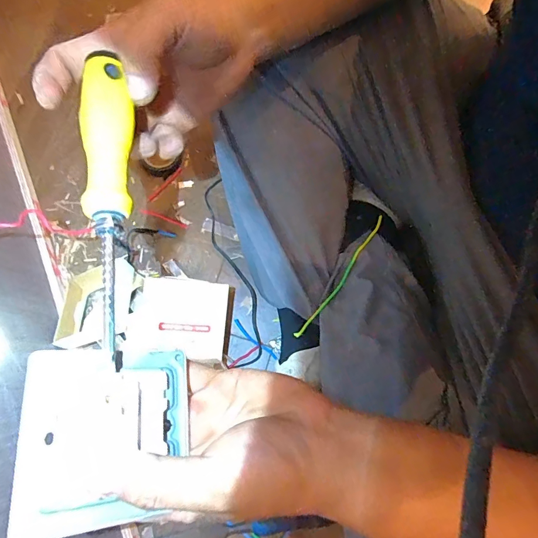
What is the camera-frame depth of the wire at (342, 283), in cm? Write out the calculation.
Edge pixels: (382, 221), (298, 338)
Physical span across the view ≈ 17.0 cm
Apparent span = √((382 - 298)² + (338 - 221)²) = 144 px
Focal length ≈ 380 px
Distance from the camera = focal length × physical span / apparent span = 380 × 17.0 / 144 = 44.9 cm
